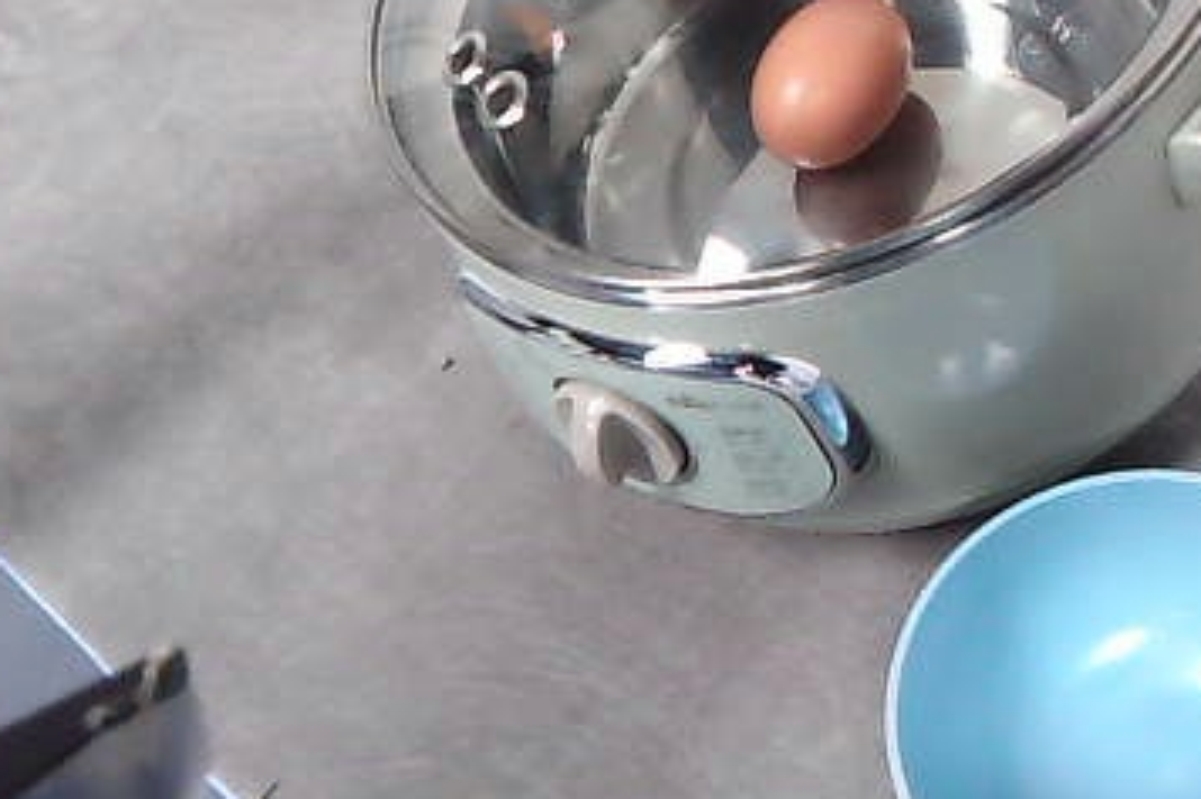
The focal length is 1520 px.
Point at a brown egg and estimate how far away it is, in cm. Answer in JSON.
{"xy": [828, 89], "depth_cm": 43.3}
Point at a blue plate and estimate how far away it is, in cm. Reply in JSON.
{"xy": [1074, 780], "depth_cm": 38.5}
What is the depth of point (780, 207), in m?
0.49
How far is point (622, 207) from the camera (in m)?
0.47
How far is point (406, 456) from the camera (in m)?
0.52
